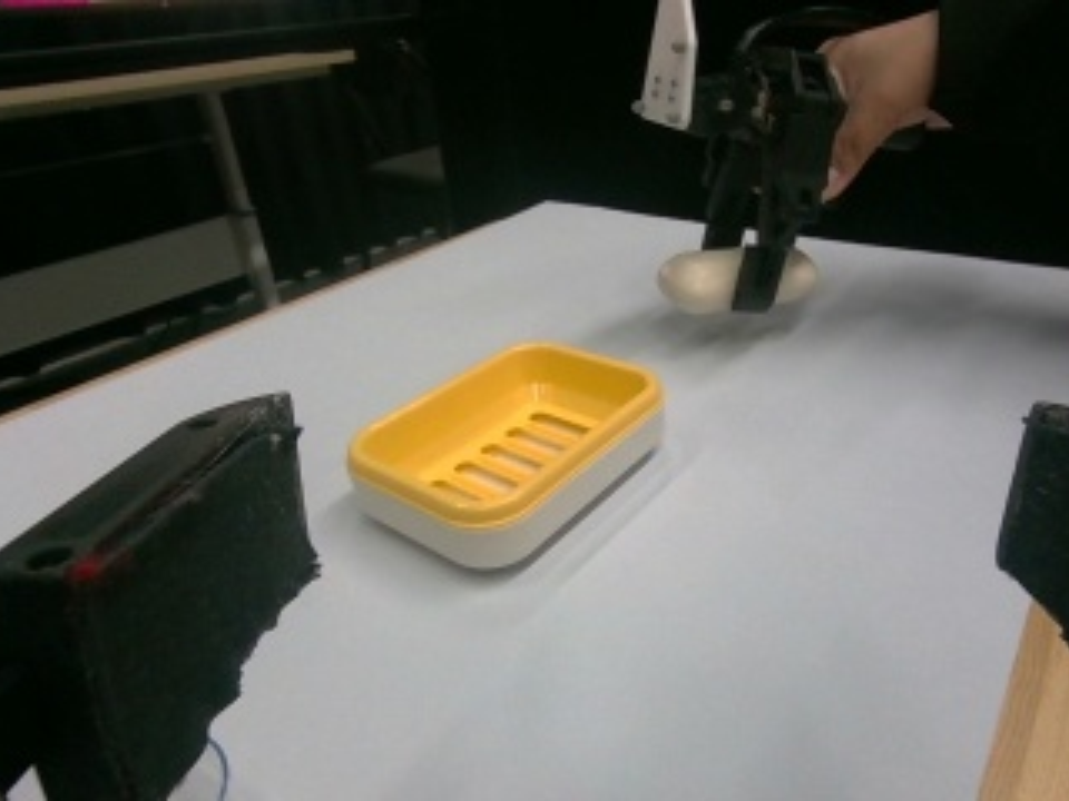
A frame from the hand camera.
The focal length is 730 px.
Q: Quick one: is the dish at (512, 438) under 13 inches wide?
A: yep
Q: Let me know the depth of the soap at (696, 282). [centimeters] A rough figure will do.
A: Approximately 41 centimeters.
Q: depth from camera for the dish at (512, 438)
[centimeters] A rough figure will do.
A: I'd say 35 centimeters.
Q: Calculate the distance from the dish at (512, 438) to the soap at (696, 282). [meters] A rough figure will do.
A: It comes to 0.14 meters.
